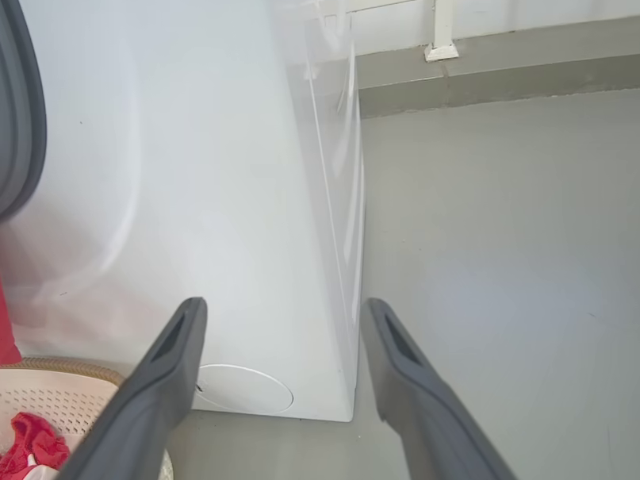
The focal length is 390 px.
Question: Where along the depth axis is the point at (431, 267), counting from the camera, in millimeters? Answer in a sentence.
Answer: Looking through the camera, the point at (431, 267) is about 560 millimeters away.

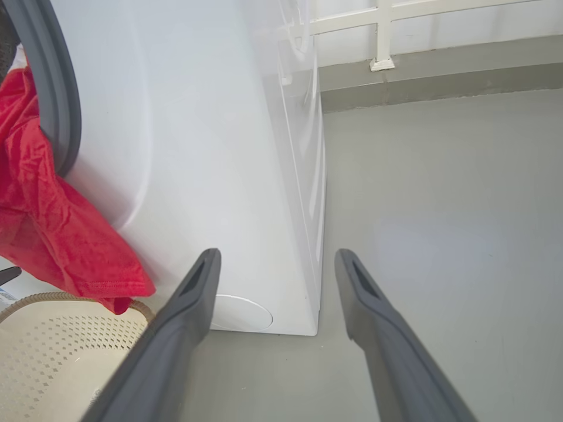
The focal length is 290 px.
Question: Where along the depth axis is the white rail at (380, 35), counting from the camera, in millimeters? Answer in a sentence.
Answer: Looking through the camera, the white rail at (380, 35) is about 827 millimeters away.

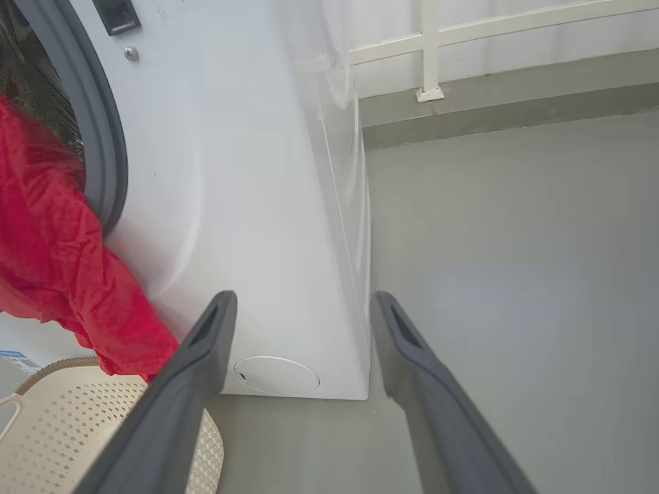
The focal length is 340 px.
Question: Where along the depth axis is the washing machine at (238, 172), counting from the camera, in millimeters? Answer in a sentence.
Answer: Looking through the camera, the washing machine at (238, 172) is about 212 millimeters away.

